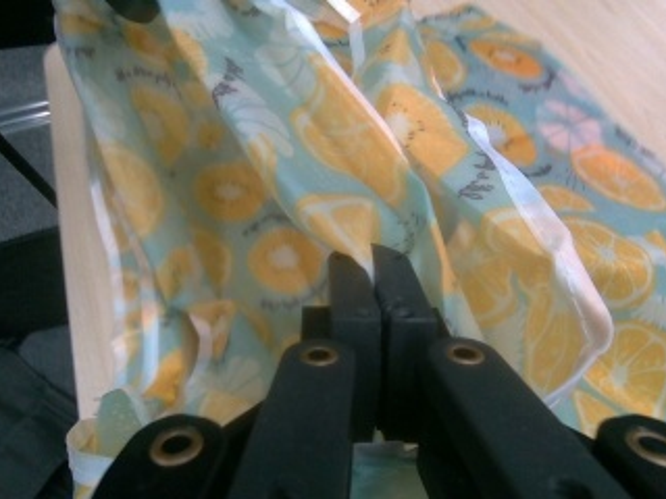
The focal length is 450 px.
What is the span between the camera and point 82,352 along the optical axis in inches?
9.79

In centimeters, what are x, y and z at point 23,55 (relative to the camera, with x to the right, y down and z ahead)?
(-80.1, -50.4, 114.2)

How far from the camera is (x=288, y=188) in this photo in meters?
0.120

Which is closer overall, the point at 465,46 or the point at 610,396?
the point at 610,396

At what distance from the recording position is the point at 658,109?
340 mm

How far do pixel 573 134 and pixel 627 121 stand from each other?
56 millimetres

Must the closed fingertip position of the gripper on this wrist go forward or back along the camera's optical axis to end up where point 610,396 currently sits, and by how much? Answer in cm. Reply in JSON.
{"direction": "forward", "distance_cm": 10.4}

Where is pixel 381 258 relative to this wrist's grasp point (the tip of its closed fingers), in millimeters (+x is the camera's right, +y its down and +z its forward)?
(5, -4, -8)

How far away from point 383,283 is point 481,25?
13.93 inches

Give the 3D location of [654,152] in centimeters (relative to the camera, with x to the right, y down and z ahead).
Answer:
(22.3, -6.7, 31.8)

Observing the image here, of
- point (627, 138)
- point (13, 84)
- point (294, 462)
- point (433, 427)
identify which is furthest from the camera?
point (13, 84)

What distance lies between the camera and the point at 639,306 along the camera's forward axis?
23.5 centimetres

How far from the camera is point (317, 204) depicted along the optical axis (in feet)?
0.392

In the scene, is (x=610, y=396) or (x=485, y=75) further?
(x=485, y=75)

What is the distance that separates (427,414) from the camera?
0.244ft

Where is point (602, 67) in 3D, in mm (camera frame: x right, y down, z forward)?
(212, -143, 359)

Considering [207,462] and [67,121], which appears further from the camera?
[67,121]

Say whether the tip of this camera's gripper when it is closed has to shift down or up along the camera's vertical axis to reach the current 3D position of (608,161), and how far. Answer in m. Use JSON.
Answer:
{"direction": "up", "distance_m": 0.065}

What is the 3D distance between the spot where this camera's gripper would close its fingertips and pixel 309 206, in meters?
0.022

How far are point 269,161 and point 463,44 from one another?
29.2cm

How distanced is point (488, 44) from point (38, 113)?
1096mm

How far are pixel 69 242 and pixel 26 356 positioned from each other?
9.5 centimetres

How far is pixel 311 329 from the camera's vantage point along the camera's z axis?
0.086m

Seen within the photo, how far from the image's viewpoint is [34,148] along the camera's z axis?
1010mm

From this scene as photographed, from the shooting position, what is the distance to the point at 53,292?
384mm

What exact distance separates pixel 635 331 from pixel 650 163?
135 mm

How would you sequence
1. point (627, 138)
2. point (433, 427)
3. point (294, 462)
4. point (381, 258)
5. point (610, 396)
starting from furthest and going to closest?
point (627, 138)
point (610, 396)
point (381, 258)
point (433, 427)
point (294, 462)
